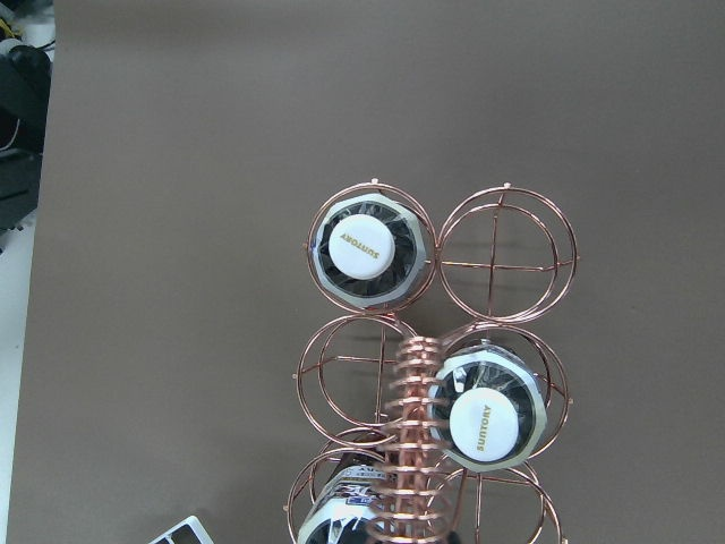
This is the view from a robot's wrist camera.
Give me the range from the camera to the surface at column 384, row 96. Reply in plain English.
=> As far as I can tell, the surface at column 384, row 96 is 466 mm from the camera.
Give me the range from the camera to the surface at column 264, row 238. Reply in plain English.
=> As far as I can tell, the surface at column 264, row 238 is 477 mm from the camera.
Give me the range from the camera to the surface at column 196, row 188. Reply in plain English.
=> As far as I can tell, the surface at column 196, row 188 is 483 mm from the camera.
Give me the range from the camera to the surface at column 307, row 341. Reply in plain English.
=> As far as I can tell, the surface at column 307, row 341 is 474 mm from the camera.
